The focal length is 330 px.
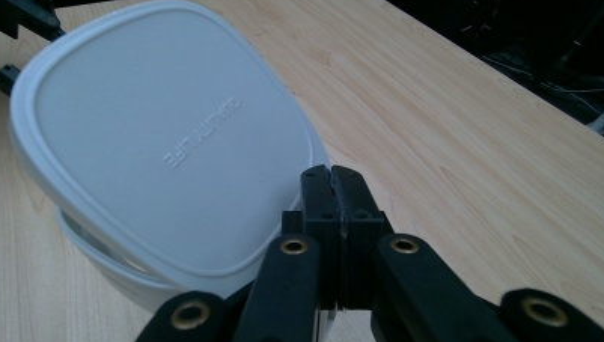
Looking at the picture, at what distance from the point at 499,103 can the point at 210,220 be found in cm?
36.2

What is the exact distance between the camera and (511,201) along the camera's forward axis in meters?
0.265

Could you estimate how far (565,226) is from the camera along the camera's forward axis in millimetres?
252

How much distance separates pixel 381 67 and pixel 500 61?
5.572 ft

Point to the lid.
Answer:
(163, 140)

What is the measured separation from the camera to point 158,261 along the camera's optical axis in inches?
3.38

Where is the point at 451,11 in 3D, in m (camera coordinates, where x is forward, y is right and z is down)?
(1.512, 0.693, -0.743)

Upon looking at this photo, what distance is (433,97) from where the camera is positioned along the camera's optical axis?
0.350 m

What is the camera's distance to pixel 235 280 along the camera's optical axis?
0.318 feet

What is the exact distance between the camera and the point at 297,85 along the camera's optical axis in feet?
1.133

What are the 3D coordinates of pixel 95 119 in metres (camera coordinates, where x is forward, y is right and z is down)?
(0.083, -0.053, -0.013)

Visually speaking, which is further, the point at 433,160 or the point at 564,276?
the point at 433,160

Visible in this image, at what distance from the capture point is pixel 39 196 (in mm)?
234

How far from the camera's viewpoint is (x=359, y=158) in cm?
28.3

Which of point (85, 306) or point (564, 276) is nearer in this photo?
point (85, 306)

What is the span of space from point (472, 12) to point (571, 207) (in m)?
1.600

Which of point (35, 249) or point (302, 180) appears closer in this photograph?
point (302, 180)

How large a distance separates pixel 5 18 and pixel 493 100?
44.2 centimetres
